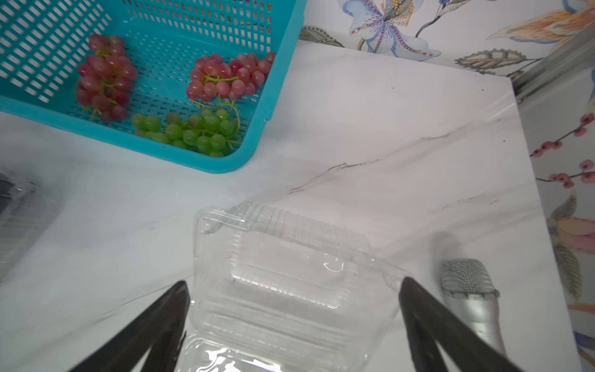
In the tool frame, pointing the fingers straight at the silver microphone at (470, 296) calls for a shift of 0.192 metres to the right and 0.118 metres down.
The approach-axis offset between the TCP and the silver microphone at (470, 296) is 0.087 metres.
